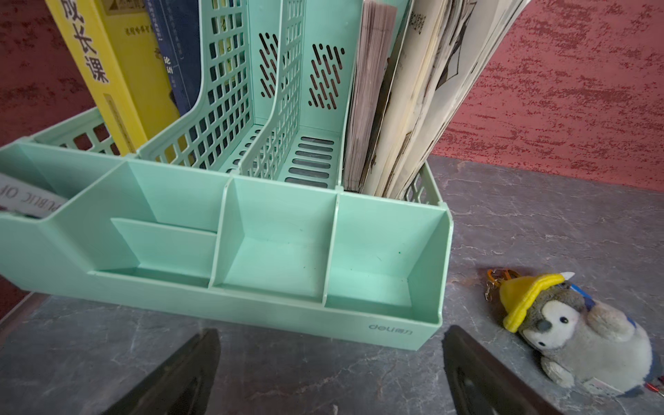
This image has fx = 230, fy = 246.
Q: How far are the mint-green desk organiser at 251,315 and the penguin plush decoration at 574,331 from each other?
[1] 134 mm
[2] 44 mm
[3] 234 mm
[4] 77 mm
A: 3
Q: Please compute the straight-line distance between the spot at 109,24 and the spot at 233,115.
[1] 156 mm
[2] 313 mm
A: 1
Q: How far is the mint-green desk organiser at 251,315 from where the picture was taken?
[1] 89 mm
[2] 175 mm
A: 2
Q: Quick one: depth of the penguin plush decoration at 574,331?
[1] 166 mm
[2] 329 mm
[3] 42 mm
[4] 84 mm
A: 1
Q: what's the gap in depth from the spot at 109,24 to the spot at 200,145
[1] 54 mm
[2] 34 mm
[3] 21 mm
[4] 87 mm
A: 4
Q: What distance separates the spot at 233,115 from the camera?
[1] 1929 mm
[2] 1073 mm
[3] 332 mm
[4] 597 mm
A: 3
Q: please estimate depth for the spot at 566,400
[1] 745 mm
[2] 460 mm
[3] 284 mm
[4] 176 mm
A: 4
